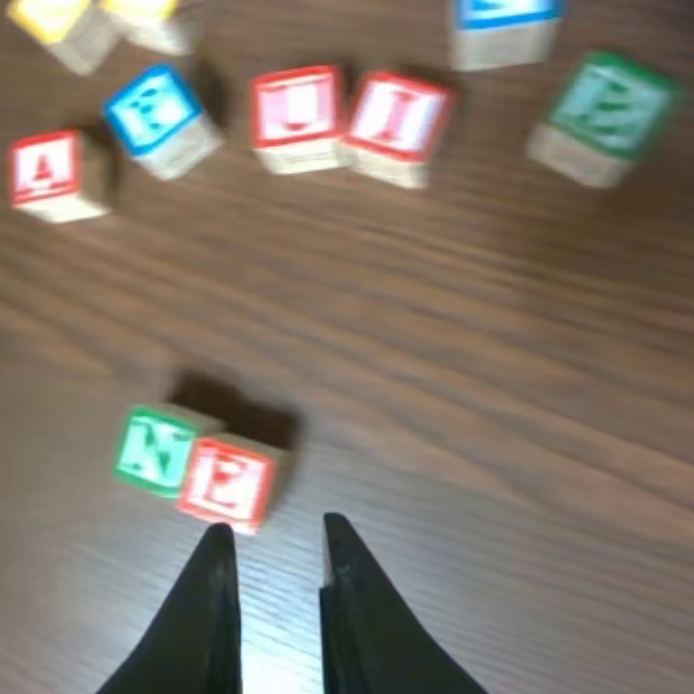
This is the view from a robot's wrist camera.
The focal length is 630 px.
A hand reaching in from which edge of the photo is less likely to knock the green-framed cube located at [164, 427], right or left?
right
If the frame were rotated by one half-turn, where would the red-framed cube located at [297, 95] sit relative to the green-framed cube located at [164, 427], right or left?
left
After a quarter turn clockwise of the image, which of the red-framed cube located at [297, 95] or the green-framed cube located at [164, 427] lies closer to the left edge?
the green-framed cube
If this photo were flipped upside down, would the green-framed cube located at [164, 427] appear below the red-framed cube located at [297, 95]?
no
